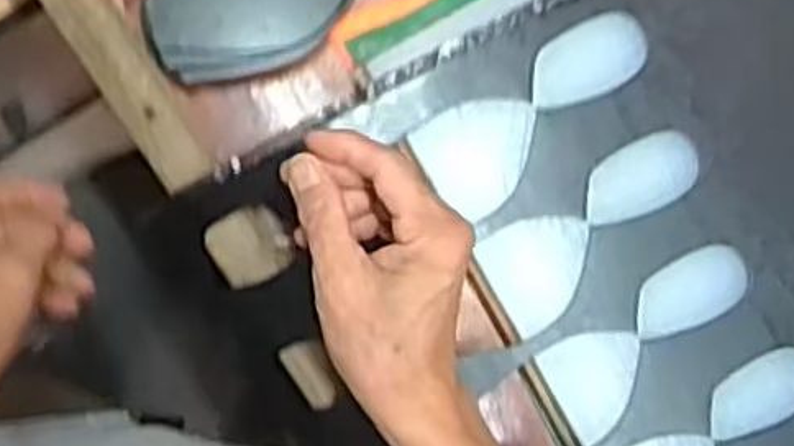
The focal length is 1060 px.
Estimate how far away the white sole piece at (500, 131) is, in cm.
59.1
